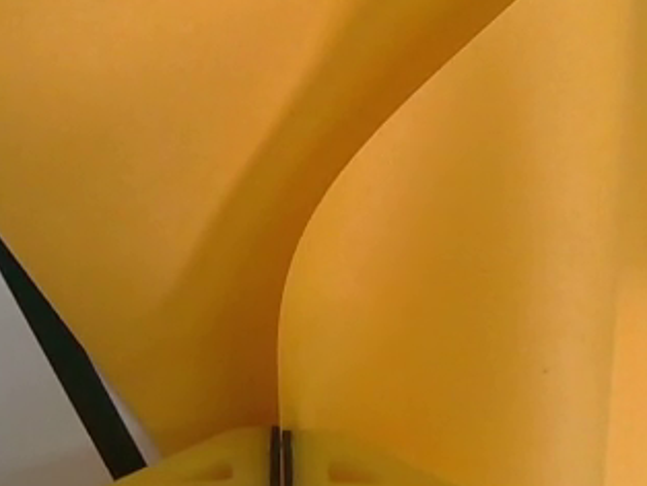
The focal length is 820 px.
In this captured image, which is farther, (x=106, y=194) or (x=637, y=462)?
(x=637, y=462)

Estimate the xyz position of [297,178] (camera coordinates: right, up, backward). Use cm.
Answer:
(-0.3, 0.8, -9.8)

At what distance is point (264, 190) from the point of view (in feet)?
0.315

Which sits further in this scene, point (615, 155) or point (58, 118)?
point (615, 155)

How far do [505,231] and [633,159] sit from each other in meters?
0.024

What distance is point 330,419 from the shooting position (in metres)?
0.100

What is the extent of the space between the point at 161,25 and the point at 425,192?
38 mm

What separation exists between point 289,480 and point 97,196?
0.037 metres

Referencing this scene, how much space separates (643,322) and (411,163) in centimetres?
4.2

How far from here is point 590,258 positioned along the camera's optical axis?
0.110 metres

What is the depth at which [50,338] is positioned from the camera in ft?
0.293

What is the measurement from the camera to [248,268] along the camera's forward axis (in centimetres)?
9.6

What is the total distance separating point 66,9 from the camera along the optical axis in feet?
0.288

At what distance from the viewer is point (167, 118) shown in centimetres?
9.2

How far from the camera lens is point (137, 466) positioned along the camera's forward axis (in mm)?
93

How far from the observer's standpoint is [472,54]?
0.338 ft

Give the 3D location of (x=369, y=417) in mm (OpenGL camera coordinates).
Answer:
(5, -21, -101)

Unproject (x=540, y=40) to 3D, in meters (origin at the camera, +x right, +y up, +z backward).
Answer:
(0.028, 0.026, -0.106)

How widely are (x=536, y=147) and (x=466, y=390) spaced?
3.2cm
